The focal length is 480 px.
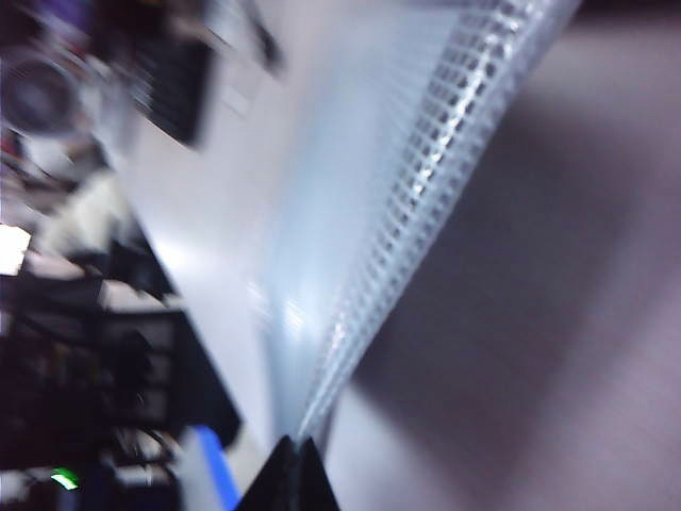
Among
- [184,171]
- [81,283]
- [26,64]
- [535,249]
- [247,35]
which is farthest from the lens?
[81,283]

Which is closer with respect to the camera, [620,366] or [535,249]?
[620,366]

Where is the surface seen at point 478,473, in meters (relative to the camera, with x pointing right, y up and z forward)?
(0.057, -0.095, 0.210)

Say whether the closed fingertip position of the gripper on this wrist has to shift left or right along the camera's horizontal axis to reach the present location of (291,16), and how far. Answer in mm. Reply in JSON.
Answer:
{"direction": "left", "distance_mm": 42}

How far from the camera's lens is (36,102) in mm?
1159

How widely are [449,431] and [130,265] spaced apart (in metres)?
1.966

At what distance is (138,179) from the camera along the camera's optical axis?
1.070 meters

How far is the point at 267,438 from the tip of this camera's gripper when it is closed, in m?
0.313

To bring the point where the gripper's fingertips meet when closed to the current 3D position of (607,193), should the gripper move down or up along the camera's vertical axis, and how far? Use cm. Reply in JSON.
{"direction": "up", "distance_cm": 5.9}

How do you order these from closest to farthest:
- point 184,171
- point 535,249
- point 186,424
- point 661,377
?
point 661,377 < point 535,249 < point 184,171 < point 186,424

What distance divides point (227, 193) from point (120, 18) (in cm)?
61.1

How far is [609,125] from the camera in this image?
178 millimetres

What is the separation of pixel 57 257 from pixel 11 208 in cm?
83.7

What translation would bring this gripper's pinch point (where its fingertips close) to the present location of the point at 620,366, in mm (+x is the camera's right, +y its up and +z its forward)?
(102, -1, 70)

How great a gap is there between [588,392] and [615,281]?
0.041m

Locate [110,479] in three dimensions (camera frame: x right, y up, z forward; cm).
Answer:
(-24.9, -23.7, 51.1)

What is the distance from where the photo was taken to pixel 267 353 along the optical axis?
0.405m

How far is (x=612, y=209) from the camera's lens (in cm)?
17.4

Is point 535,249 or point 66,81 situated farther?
point 66,81

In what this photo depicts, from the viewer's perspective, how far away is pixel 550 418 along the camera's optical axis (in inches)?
7.30

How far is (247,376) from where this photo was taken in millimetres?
436

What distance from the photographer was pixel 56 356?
5.796 feet

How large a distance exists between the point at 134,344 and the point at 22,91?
3.317ft

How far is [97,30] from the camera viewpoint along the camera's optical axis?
108.5 cm

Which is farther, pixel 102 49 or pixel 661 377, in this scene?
pixel 102 49

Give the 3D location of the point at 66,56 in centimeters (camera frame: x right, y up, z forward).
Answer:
(-67.0, 47.1, 116.1)

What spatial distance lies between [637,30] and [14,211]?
10.074 feet
